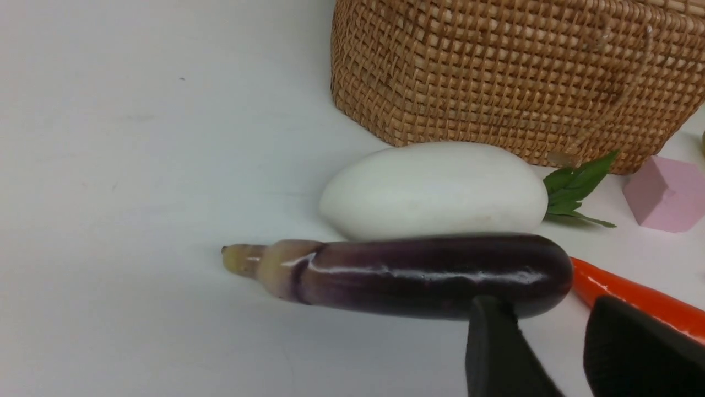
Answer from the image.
Seen from the camera, the spot at 393,276 lies at a depth of 19.7 centimetres.
In camera coordinates, the spot at 80,79 has a depth of 29.9 centimetres.
The segment joining the spot at 393,276 and the spot at 86,345 has a length of 12.1 centimetres.
Seen from the camera, the spot at 86,345 lies at a depth of 19.2 centimetres.
From the camera's viewpoint, the farther of the spot at 151,310 and the spot at 637,62 is the spot at 637,62.
The image puts the spot at 137,282 at a depth of 21.6 centimetres.
